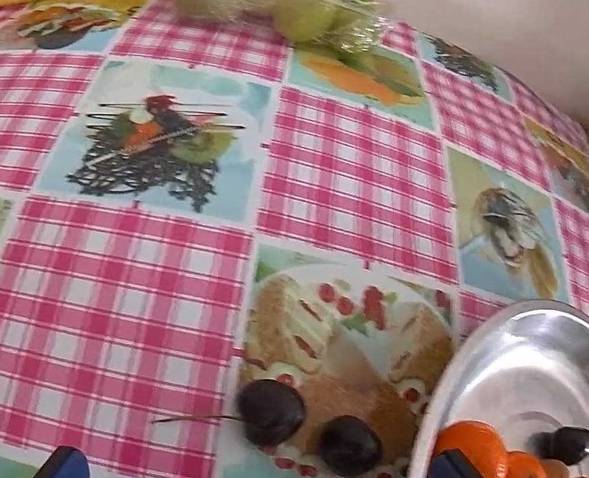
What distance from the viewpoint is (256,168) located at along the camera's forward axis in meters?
0.232

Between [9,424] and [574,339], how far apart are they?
0.316 metres

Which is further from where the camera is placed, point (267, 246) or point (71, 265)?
point (267, 246)

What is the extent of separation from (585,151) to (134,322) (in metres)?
0.513

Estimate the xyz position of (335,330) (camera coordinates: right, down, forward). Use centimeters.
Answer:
(2.0, 4.4, 19.5)

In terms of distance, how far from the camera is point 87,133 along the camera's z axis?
0.707 feet

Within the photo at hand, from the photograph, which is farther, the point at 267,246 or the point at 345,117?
the point at 345,117

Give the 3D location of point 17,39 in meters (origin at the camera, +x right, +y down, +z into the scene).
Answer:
(-0.210, -0.177, 0.248)

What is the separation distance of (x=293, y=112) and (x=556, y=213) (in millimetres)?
238

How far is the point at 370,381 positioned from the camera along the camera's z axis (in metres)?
0.187

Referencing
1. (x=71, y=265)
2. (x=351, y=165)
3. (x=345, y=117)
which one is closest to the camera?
(x=71, y=265)

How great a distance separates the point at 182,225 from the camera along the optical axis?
0.655ft

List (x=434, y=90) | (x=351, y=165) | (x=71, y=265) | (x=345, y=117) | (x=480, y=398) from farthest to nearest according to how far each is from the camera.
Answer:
(x=434, y=90) > (x=345, y=117) > (x=351, y=165) > (x=480, y=398) > (x=71, y=265)

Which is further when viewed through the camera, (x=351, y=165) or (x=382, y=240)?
(x=351, y=165)

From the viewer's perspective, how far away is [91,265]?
0.177m

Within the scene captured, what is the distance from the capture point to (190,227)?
0.200 metres

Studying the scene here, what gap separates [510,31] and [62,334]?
0.513 metres

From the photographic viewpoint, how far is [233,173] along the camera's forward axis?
226 millimetres

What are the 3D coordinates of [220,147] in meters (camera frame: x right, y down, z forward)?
(-0.041, -0.054, 0.233)

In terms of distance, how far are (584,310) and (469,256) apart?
0.129 metres

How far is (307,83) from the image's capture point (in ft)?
0.932

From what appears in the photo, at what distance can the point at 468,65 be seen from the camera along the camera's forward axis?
1.295ft

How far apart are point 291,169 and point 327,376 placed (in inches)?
4.72
